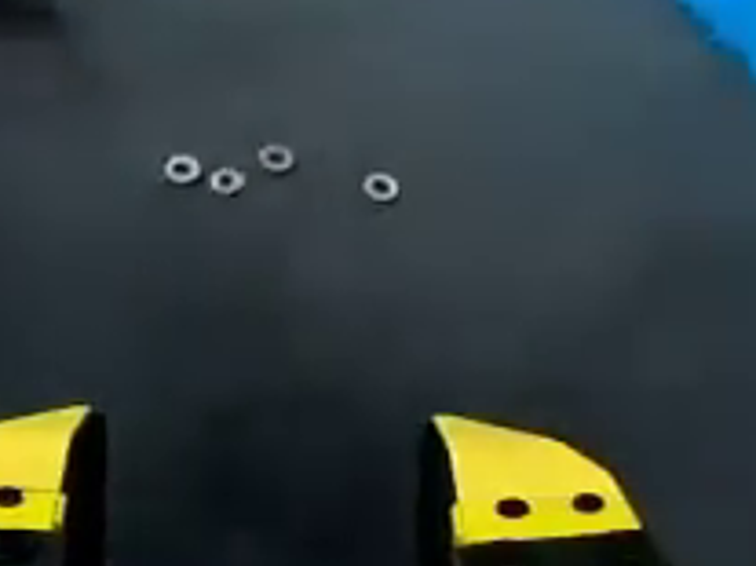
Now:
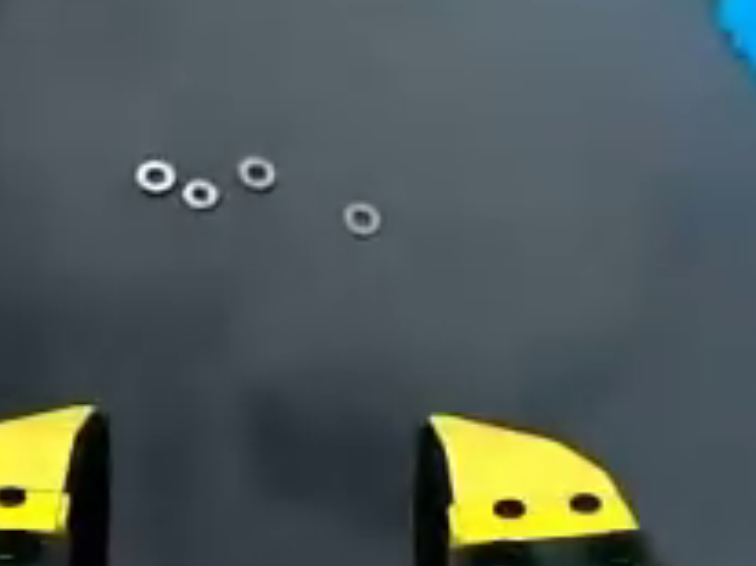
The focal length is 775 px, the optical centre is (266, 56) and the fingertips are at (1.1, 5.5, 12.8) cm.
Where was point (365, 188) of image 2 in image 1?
[379, 159]
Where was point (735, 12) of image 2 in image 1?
out of view
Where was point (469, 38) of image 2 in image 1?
[448, 33]
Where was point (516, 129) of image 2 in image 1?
[505, 104]
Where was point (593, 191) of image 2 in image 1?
[586, 150]
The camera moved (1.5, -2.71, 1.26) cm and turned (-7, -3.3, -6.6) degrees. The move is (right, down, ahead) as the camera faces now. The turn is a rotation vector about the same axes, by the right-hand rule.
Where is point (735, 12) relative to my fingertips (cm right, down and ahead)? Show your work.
Match in image 1: out of view, so can't triangulate
Estimated depth: about 28.5 cm
Right of the camera: about 19.9 cm
Down from the camera: about -1.8 cm
From the fingertips = (right, down, depth) - fingertips = (19.9, -1.8, 28.5) - (1.1, 5.5, 12.8) = (18.8, -7.3, 15.7) cm
If I closed now, would that point be between the fingertips? no
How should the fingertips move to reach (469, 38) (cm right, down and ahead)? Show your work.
Match in image 1: (448, 33)
Lens distortion: small
Without the rotation = (448, 33) rotated by (7, 3.3, 6.6) degrees = (505, -39)
Disparity in y = -39 - 38 = -77 px
Pixels from centre = -39 - 56 = -95 px
Depth = (focal length * move down - pixels from centre * move ahead) / disparity = (775 * (-2.71) - (-95) * 1.26) / (-77) = (-2100.25 - (-119.7)) / (-77) = -1980.55 / (-77) = 25.7 cm
Right of the camera: about 6.9 cm
Down from the camera: about -0.6 cm
From the fingertips = (right, down, depth) - fingertips = (6.9, -0.6, 25.7) - (1.1, 5.5, 12.8) = (5.8, -6.1, 12.9) cm
If I closed now, would that point be between the fingertips? no
